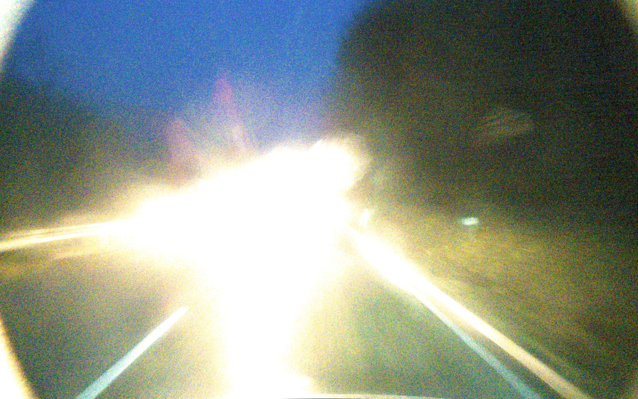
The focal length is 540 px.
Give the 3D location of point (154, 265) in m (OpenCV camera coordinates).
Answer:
(-3.71, 1.43, 11.69)

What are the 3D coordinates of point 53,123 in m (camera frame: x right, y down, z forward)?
(-21.67, -5.50, 42.87)

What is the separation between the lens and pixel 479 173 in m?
18.4

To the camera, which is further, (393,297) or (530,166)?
(530,166)

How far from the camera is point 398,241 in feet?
57.0

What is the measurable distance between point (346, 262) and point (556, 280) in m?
5.43

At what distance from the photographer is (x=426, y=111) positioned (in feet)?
93.9

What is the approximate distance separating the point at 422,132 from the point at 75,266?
77.4 ft

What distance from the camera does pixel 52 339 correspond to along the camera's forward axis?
568 cm

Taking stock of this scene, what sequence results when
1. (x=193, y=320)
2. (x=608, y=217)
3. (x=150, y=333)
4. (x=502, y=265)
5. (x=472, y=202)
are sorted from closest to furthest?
1. (x=150, y=333)
2. (x=193, y=320)
3. (x=608, y=217)
4. (x=502, y=265)
5. (x=472, y=202)

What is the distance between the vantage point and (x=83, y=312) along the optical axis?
6936mm

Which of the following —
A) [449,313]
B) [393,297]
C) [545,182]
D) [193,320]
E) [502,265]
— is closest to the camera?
[193,320]

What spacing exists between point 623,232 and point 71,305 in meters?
8.07

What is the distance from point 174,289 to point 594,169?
8.45m

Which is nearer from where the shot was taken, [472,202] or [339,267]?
[339,267]

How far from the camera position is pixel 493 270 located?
10.2 metres

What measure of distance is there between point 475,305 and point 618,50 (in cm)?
615

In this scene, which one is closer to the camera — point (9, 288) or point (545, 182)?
point (9, 288)

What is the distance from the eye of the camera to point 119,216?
3249 centimetres

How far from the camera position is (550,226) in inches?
414

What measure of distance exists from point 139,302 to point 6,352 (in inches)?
91.8

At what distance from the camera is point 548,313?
6554 millimetres

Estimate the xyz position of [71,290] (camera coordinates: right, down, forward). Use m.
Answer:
(-3.95, 1.41, 8.40)
